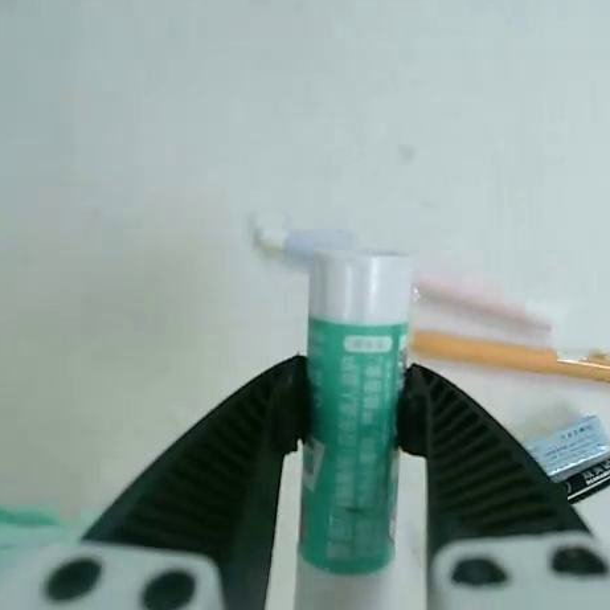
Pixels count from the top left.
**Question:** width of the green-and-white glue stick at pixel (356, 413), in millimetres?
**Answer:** 18 mm

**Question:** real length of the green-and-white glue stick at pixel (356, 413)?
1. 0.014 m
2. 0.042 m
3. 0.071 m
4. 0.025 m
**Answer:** 3

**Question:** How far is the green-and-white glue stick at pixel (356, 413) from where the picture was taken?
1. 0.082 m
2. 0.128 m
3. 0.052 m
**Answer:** 2

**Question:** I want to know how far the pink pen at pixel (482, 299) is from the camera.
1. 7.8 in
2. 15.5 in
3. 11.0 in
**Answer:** 3

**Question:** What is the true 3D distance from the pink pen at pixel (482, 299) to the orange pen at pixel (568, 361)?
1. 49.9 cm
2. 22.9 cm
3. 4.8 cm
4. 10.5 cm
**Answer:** 3

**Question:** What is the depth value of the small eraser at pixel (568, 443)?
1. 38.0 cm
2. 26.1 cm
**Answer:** 2

